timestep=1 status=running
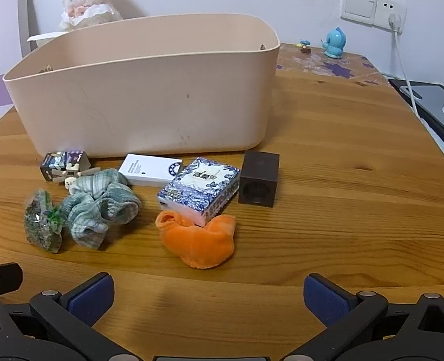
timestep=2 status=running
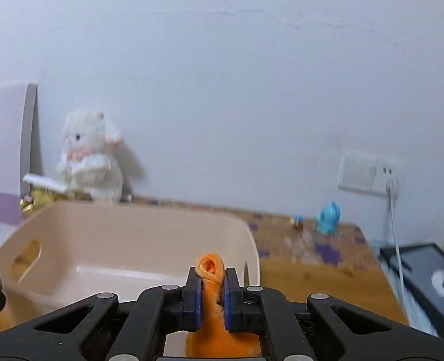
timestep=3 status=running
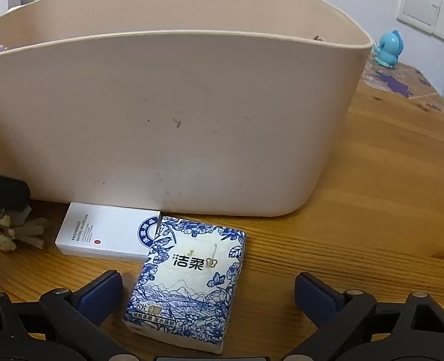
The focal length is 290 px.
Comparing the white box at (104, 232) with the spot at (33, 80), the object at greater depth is the white box at (104, 232).
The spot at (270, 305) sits 0.14 metres from the camera.
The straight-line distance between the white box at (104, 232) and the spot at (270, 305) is 0.10 metres.
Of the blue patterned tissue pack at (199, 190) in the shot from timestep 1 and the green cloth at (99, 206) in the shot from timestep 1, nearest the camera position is the green cloth.
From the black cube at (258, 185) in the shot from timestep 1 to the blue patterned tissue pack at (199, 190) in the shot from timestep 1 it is 0.05 metres.
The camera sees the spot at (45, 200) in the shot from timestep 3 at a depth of 0.18 metres.
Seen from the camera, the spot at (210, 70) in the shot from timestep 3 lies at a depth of 0.10 metres.
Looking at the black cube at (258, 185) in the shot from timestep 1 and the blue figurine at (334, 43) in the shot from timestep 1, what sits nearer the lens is the black cube.
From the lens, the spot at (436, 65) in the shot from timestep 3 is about 0.47 metres away.
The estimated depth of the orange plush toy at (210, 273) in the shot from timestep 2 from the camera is 0.13 metres.
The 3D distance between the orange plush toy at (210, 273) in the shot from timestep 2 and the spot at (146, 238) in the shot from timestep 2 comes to 0.30 metres.
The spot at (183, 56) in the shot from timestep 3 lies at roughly 0.10 metres from the camera.
